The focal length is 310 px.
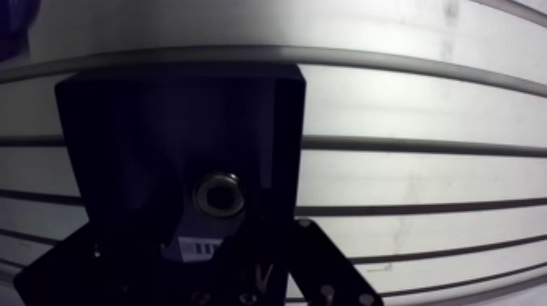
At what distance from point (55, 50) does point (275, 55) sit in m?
0.133

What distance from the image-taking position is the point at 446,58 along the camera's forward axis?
152 mm

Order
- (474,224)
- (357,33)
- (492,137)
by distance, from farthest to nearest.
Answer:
(474,224), (492,137), (357,33)

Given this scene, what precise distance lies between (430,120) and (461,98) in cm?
2.6

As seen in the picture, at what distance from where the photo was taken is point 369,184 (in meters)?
0.193

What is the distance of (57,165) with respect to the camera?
0.185 m

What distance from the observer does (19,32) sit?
137 mm

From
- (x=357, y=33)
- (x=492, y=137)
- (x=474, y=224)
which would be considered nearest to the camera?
(x=357, y=33)

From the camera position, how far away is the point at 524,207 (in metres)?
0.209

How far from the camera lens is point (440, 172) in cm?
19.0

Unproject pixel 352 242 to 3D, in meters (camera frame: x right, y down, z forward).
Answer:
(0.060, 0.059, 0.218)

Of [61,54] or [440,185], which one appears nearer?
[61,54]

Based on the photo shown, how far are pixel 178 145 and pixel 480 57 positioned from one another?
0.620 ft

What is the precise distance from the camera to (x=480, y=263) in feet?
0.788

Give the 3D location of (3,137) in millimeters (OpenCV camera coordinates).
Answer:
(-206, -19, 175)

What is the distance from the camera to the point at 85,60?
0.153 meters

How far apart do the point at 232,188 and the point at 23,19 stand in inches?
6.68

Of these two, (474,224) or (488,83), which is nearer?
(488,83)

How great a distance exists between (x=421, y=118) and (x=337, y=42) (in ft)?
0.227

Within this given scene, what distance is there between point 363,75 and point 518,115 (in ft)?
0.417

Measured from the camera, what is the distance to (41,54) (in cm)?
14.7

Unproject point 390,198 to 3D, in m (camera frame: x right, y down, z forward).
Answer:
(0.081, 0.025, 0.199)
